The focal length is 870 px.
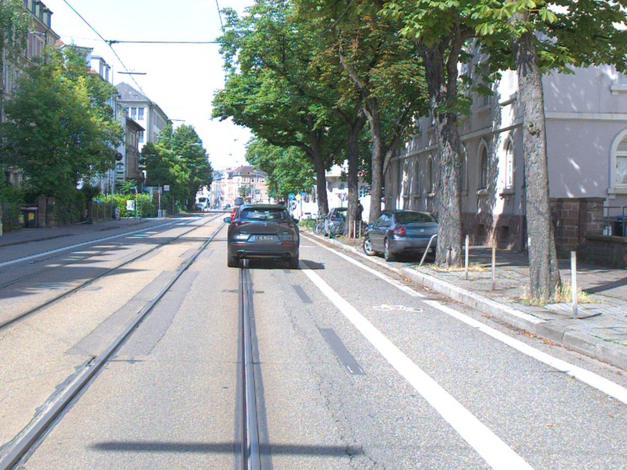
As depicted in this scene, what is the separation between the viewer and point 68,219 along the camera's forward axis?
54.8 metres

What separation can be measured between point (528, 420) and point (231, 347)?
3.77m

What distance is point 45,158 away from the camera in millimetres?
50392

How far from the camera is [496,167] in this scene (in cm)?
3144

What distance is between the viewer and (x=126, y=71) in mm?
49860

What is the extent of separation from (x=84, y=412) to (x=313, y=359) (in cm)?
300

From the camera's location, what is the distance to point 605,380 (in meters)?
8.37

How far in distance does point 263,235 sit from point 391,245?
19.6 ft

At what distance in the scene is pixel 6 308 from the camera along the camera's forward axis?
41.3 ft

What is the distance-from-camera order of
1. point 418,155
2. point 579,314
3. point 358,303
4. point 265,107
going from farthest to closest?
point 265,107, point 418,155, point 358,303, point 579,314

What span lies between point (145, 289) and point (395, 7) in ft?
24.8

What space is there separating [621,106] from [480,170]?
7.45 m

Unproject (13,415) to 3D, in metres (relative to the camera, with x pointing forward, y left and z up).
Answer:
(6.25, 2.19, -1.26)

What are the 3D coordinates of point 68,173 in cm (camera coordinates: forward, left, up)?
(5183, 1488, 360)

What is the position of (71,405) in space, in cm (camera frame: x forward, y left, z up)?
(663, 187, -126)

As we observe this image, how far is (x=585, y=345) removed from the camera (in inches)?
401

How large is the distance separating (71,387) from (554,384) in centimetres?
437

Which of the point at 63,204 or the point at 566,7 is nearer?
the point at 566,7

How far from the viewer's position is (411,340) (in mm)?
10504

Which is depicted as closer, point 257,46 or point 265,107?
point 257,46

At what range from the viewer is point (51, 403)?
6661 mm

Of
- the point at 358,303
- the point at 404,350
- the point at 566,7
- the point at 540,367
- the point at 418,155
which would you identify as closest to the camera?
the point at 540,367

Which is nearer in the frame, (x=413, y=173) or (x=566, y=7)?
(x=566, y=7)
